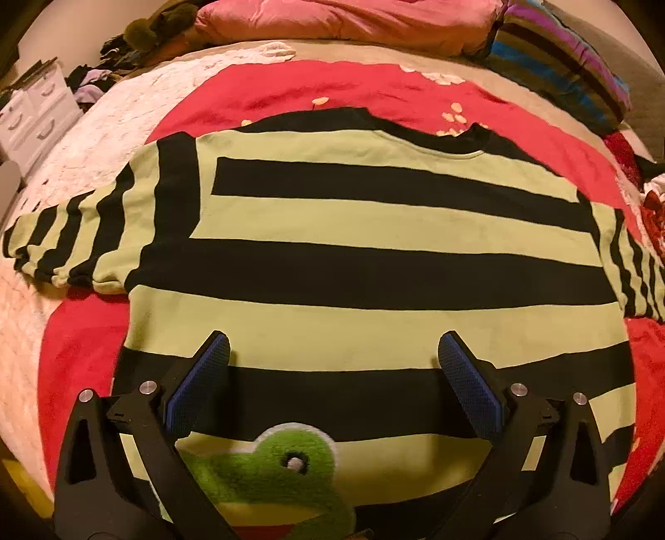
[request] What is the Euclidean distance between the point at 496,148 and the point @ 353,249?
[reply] 211 mm
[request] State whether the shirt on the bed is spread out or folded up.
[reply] The shirt is spread out flat with its sleeves extended to the sides.
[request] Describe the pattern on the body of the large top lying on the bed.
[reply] It has wide horizontal stripes alternating between black and pale yellow-green.
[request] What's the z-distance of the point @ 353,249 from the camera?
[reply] 162 mm
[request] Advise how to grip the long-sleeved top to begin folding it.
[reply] Pinch a sleeve cuff gently and fold it inward.
